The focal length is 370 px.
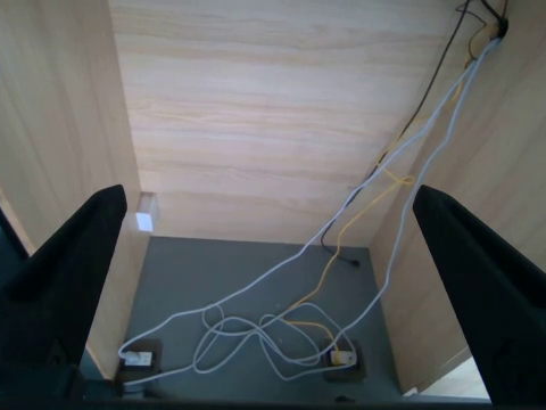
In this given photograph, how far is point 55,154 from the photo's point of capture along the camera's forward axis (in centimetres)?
53.2

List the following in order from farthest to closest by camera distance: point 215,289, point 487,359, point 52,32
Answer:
point 215,289, point 52,32, point 487,359

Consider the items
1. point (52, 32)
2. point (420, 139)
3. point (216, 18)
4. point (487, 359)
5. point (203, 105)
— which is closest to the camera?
point (487, 359)

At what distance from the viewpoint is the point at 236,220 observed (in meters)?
1.170

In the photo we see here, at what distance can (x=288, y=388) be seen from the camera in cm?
99.3

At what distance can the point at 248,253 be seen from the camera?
1.209 m

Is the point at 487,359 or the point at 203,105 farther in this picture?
the point at 203,105

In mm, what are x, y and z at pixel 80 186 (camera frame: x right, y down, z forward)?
(-325, -31, 630)

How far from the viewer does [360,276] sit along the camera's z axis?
1216 millimetres

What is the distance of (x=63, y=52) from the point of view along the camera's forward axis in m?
0.540

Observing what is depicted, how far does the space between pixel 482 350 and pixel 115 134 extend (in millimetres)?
817

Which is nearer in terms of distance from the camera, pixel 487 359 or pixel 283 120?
pixel 487 359

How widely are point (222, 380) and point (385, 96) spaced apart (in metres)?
0.804

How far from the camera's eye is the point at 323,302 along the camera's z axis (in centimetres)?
114.3

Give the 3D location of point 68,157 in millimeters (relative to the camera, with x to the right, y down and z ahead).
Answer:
(-318, -73, 581)

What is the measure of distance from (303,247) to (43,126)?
0.882 metres

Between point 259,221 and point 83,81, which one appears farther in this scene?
point 259,221

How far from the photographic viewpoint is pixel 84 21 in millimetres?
609

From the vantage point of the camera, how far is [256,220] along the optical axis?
117.5 cm

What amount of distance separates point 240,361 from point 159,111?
0.674 meters

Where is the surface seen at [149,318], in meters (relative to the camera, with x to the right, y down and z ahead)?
(-0.341, 0.316, 1.040)

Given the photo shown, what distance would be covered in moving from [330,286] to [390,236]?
23.2 cm

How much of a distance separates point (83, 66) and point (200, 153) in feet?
1.295
